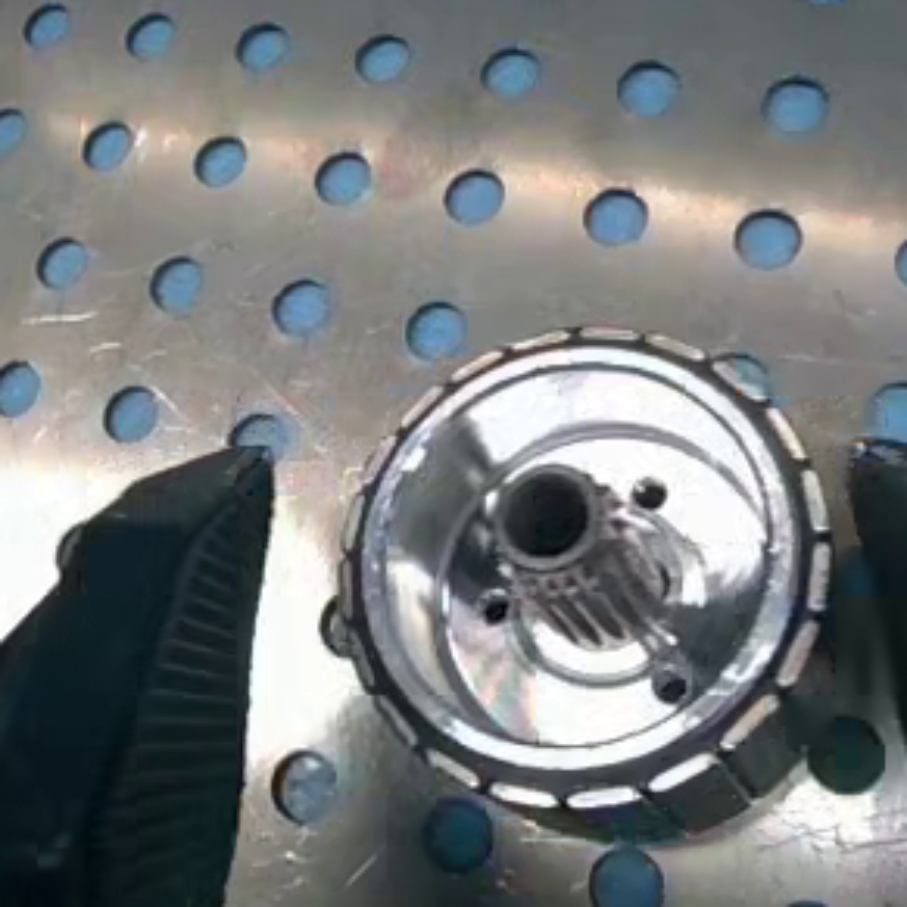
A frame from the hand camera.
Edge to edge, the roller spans 3.8cm.
